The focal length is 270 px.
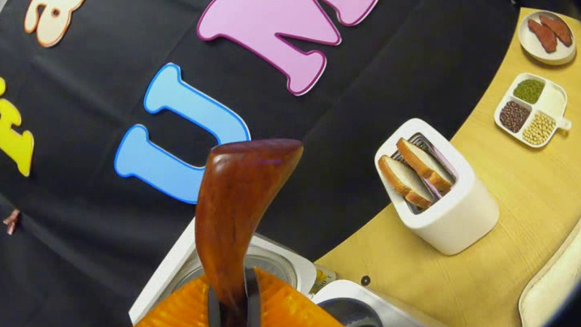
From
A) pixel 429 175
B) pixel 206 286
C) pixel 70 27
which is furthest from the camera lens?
pixel 70 27

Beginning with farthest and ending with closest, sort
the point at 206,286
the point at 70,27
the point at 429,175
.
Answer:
1. the point at 70,27
2. the point at 429,175
3. the point at 206,286

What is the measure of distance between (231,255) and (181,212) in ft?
2.02

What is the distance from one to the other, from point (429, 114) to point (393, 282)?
1.458ft

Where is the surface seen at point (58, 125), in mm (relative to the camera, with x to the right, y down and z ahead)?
(-632, -118, 499)

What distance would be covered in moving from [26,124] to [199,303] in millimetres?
871

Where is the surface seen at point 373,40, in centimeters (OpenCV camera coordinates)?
(20.5, -30.2, 50.6)

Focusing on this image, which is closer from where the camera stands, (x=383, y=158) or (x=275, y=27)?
(x=383, y=158)

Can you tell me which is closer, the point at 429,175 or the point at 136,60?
the point at 429,175

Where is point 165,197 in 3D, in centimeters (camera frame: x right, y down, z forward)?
(-32.1, 10.5, 61.6)

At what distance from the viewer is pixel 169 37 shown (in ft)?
1.52

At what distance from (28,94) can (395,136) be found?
3.234ft

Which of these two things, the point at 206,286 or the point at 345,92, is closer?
the point at 206,286

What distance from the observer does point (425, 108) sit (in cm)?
57.8

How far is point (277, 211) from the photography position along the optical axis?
66.5 cm

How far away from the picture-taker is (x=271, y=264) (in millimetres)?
326

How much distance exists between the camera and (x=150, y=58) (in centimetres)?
47.6

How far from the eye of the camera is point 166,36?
46.1 centimetres

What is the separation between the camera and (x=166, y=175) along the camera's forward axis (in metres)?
0.59

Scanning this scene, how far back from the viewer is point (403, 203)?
1.207ft

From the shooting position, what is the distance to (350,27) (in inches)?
19.39

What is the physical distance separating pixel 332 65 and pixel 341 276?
56.3 cm

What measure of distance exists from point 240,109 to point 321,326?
0.52 m
